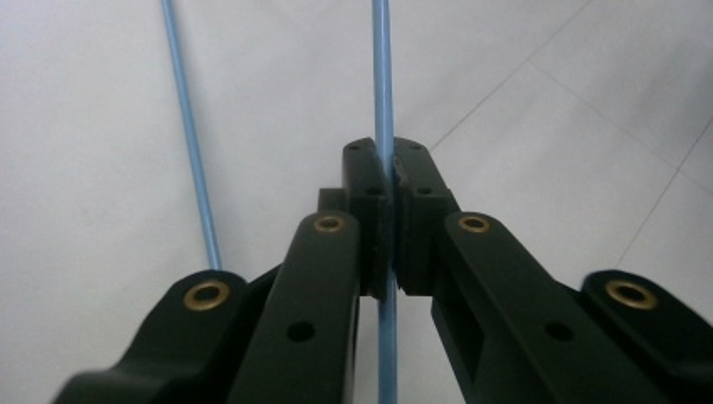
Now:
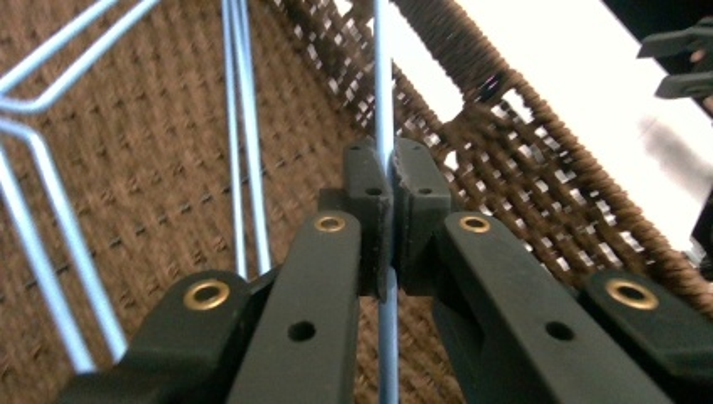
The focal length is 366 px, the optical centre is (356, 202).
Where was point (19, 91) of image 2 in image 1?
out of view
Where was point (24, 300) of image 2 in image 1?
out of view
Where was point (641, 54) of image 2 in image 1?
out of view
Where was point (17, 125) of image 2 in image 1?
out of view
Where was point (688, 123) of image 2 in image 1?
out of view
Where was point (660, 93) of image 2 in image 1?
out of view
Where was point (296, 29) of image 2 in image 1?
out of view
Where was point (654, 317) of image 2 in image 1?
on the gripper
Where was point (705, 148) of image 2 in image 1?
out of view
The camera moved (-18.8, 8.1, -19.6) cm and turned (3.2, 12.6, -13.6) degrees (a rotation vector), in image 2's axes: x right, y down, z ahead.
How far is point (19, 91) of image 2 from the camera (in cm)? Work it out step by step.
In image 1: out of view, so can't triangulate
Depth ≈ 18.2 cm
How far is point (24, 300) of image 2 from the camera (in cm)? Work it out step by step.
In image 1: out of view, so can't triangulate
Depth ≈ 15.1 cm
